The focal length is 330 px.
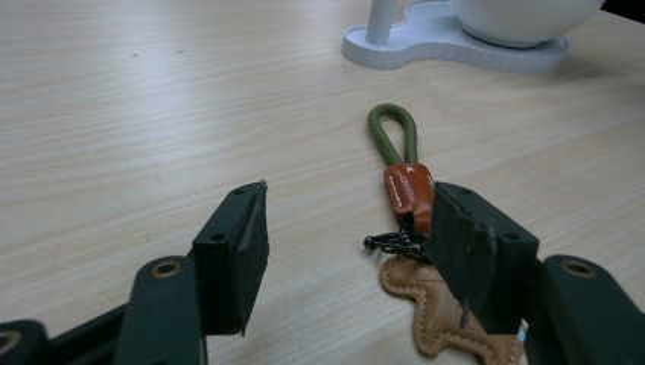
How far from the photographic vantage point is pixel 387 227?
0.508 ft

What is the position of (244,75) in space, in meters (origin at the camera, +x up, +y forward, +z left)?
(0.081, 0.247, 0.059)

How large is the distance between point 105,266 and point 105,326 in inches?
3.09

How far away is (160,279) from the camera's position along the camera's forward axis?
0.063 m

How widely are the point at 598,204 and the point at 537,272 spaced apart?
157 millimetres

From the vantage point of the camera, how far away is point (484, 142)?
21.5 cm

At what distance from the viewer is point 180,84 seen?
22.8cm

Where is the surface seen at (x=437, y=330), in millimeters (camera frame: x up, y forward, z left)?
(-53, 119, -41)

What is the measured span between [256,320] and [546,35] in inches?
12.93

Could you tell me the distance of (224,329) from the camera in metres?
0.071

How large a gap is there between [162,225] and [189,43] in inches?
7.77

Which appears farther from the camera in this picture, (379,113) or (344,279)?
(379,113)

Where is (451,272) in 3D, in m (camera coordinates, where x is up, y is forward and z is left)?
(-0.024, 0.088, -0.034)

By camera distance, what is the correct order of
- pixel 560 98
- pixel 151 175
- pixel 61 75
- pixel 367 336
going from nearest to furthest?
pixel 367 336 → pixel 151 175 → pixel 61 75 → pixel 560 98

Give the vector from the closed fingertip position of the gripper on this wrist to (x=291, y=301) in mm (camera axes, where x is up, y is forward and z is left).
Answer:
(-37, 11, 21)

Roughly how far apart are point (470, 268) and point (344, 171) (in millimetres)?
108

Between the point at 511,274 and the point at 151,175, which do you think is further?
the point at 151,175

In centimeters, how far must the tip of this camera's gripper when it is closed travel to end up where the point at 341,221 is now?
4.2

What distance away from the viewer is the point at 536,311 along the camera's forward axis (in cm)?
6.6

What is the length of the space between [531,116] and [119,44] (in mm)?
326

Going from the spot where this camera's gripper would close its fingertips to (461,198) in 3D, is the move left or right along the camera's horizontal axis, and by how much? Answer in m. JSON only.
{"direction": "right", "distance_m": 0.028}

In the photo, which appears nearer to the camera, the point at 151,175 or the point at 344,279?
the point at 344,279

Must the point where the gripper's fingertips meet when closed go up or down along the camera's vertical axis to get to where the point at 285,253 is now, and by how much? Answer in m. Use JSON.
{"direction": "down", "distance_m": 0.022}

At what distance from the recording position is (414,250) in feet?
0.446

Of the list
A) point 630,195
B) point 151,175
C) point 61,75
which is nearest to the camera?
point 151,175

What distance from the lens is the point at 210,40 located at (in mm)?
286

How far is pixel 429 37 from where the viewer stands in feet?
0.994
